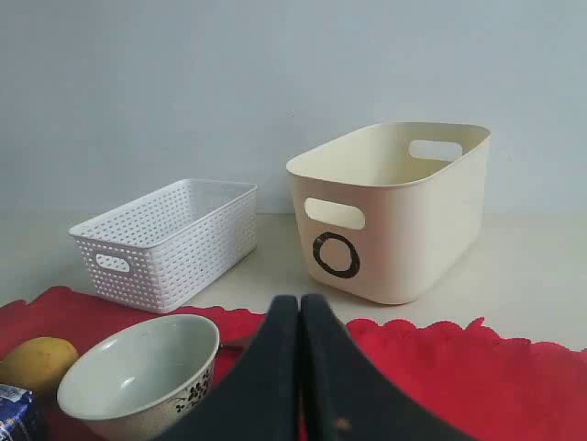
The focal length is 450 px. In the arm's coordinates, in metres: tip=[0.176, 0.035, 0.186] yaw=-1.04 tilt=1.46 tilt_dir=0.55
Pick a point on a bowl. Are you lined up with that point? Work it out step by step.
Bowl: at (138, 371)
Where the gripper would land if lowered vertically: below the image
Gap right in the image ≈ -0.161 m
Gap up in the image ≈ 0.208 m
Image right, in the arm's axes = (cos(yaw), sin(yaw)) = (cos(-1.04), sin(-1.04)) = (0.506, -0.862)
Image up, in the arm's axes = (-sin(yaw), cos(yaw)) = (0.862, 0.506)
Move = gap right × image right + gap up × image up = -0.161 × (0.506, -0.862) + 0.208 × (0.862, 0.506) = (0.098, 0.244) m
Target = tip + move = (0.176, 0.035) + (0.098, 0.244) = (0.274, 0.279) m
Distance to move = √(0.098² + 0.244²) = 0.263 m
Lined up (within 0.02 m)? 0.263 ≥ 0.02, so no
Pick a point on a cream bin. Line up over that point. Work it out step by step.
Cream bin: at (394, 210)
Where the gripper would land if lowered vertically: below the image
Gap right in the image ≈ 0.085 m
Gap up in the image ≈ 0.281 m
Image right, in the arm's axes = (cos(yaw), sin(yaw)) = (cos(-1.04), sin(-1.04)) = (0.506, -0.862)
Image up, in the arm's axes = (-sin(yaw), cos(yaw)) = (0.862, 0.506)
Move = gap right × image right + gap up × image up = 0.085 × (0.506, -0.862) + 0.281 × (0.862, 0.506) = (0.285, 0.069) m
Target = tip + move = (0.176, 0.035) + (0.285, 0.069) = (0.461, 0.104) m
Distance to move = √(0.285² + 0.069²) = 0.293 m
Lined up before the move (within 0.02 m)? 0.293 ≥ 0.02, so no
